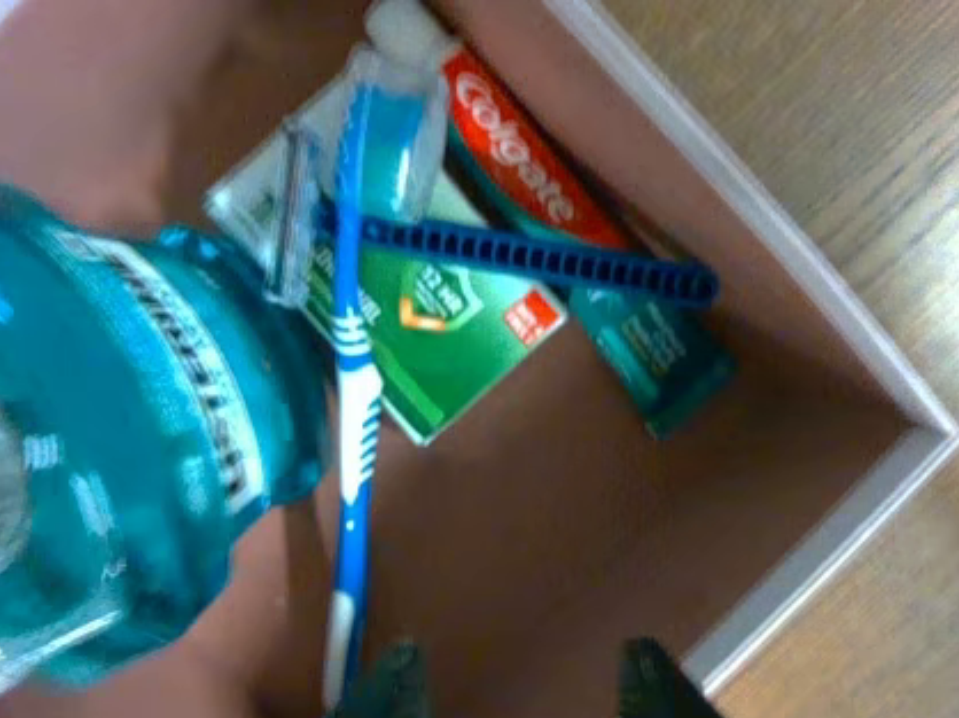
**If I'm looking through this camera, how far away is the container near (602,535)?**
Depth: 24.1 cm.

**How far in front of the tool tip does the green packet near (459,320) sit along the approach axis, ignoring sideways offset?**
12.4 cm along the approach axis.

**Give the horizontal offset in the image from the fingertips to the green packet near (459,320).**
From here, 1.9 cm to the left.

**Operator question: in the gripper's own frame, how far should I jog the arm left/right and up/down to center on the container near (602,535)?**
Go 2.4 cm to the right and 6.9 cm down.

